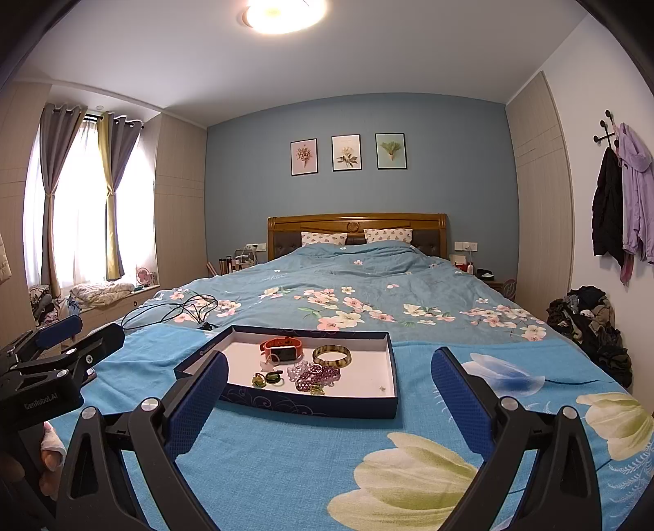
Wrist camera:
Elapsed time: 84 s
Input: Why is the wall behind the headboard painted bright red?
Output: It isn't red; it's greyish blue.
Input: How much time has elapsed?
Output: 84 seconds
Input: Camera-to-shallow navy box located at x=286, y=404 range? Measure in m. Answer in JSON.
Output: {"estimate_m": 0.27}
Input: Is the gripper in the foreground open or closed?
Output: The gripper is open.
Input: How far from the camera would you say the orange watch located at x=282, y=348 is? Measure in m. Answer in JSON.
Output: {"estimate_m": 0.38}
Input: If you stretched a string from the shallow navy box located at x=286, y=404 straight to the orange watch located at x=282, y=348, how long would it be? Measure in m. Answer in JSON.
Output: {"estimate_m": 0.13}
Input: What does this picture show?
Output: A bedroom with a large bed under floral blue bedding, a shallow box of jewelry and a watch on it, and black gripper jaws in the foreground.
